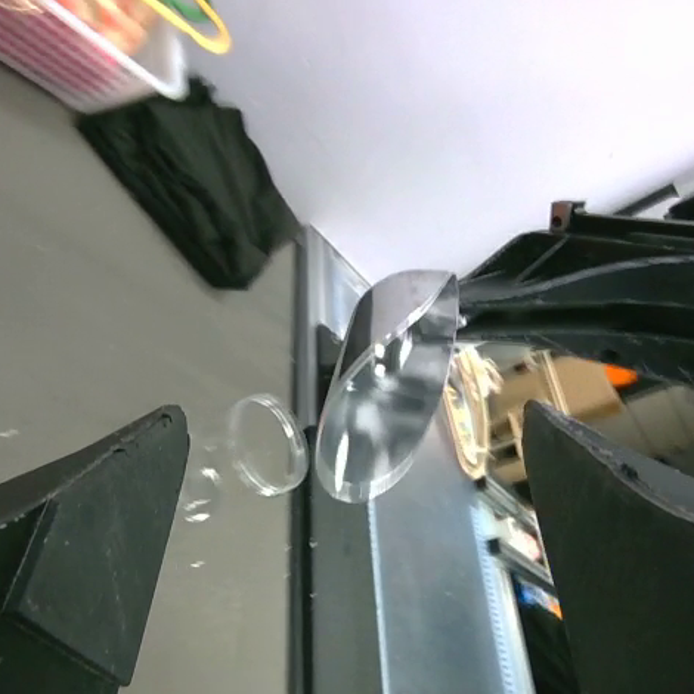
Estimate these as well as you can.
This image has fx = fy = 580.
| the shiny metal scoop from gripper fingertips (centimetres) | 5 |
